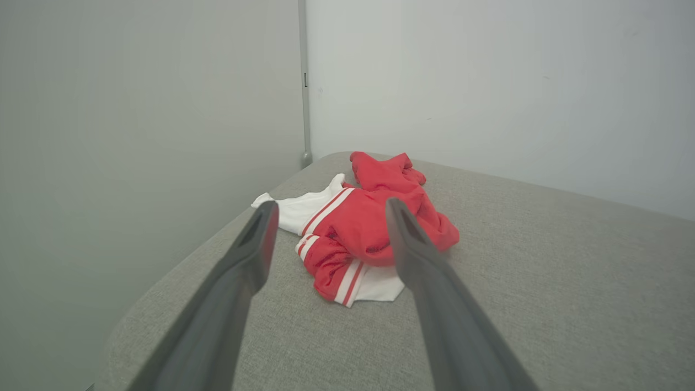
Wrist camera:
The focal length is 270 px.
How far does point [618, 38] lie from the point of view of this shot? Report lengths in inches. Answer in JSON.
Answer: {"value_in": 17.9}
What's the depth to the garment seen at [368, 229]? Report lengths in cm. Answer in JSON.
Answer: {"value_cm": 24.8}
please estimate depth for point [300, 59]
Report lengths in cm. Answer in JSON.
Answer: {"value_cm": 69.4}
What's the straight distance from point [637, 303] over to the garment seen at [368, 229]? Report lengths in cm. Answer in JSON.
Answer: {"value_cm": 25.4}
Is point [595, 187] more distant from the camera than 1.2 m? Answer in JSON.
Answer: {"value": false}
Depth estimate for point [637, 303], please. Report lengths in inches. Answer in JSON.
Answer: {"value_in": 9.3}
